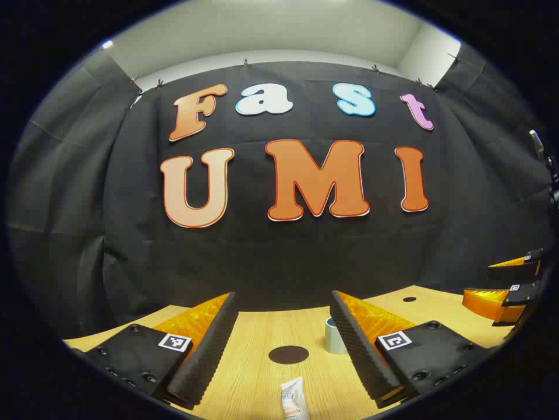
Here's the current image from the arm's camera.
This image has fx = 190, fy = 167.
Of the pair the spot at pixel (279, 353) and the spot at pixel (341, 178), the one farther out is the spot at pixel (341, 178).
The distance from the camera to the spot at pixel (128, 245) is 54.5 centimetres.
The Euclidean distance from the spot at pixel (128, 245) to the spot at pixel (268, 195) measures 59.9 centimetres.
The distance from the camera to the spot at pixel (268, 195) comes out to 57.4 centimetres.
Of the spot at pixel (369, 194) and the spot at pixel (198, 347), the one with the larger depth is the spot at pixel (369, 194).
